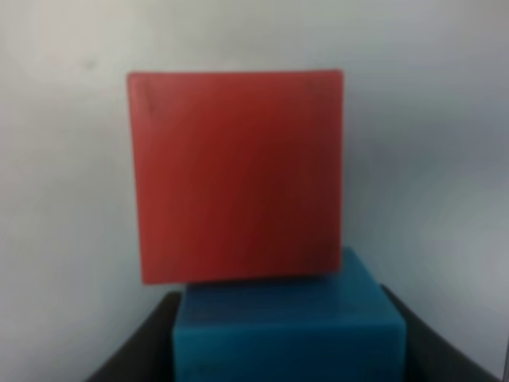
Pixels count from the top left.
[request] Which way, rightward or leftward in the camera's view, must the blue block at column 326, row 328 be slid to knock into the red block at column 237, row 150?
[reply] leftward
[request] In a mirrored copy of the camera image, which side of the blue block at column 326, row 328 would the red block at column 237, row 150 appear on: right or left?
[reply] right
